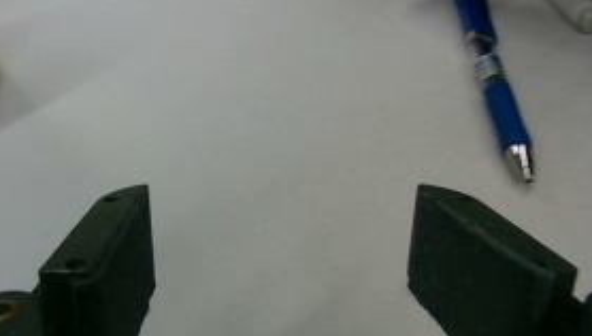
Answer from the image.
Q: I'm checking: the point at [135, 232] further than 10 centimeters from the camera?
A: no
Q: What depth does the camera see the point at [162, 177] at in cm? Leave out the unit.
A: 19.6
Q: I need to know if the point at [516, 15] is closer than 53 centimeters to the camera.
A: yes
Q: Tell which is farther away: the point at [429, 288] or the point at [324, 126].
A: point at [324, 126]
Q: Could you estimate how far the point at [454, 26] is from the camera in cm? Leave out the unit.
A: 27.1
